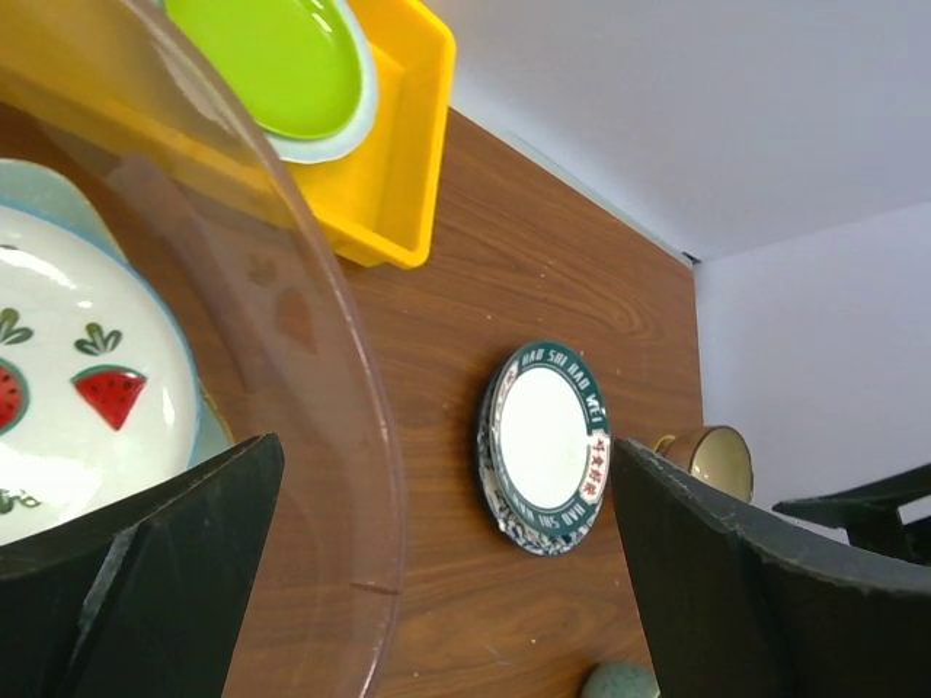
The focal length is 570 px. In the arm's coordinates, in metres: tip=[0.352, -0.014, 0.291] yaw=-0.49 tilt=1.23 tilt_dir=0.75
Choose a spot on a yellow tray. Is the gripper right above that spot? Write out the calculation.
Yellow tray: pixel (373, 197)
Spot straight below the gripper: (142, 478)
Gap right in the image: about 0.147 m
Gap up in the image: about 0.249 m
Image right, in the arm's axes = (cos(yaw), sin(yaw)) = (cos(-0.49), sin(-0.49)) = (0.882, -0.471)
Image up, in the arm's axes = (-sin(yaw), cos(yaw)) = (0.471, 0.882)
Move = gap right * image right + gap up * image up = 0.147 * (0.882, -0.471) + 0.249 * (0.471, 0.882) = (0.247, 0.150) m
New position = tip + move = (0.352, -0.014) + (0.247, 0.150) = (0.599, 0.136) m
Length of the move = sqrt(0.247^2 + 0.150^2) = 0.289 m
Lined up (within 0.02 m)? 0.289 >= 0.02, so no
